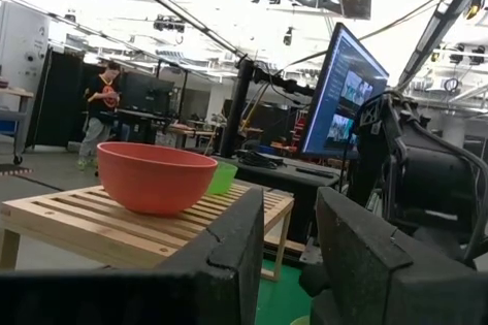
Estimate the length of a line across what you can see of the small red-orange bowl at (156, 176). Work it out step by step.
True size ≈ 12.4 cm
Edge pixels: (99, 173), (207, 186)
Size in pixels = √((207 - 99)² + (186 - 173)²) = 109 px
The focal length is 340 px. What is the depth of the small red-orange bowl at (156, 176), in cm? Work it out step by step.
Distance = focal length × true size / size in pixels = 340 × 12.4 / 109 = 38.7 cm
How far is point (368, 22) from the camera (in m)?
4.322
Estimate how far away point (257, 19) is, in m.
5.039
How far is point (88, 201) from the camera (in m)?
0.409
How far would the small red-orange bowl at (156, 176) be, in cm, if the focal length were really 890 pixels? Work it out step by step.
Distance = focal length × true size / size in pixels = 890 × 12.4 / 109 = 101.2 cm
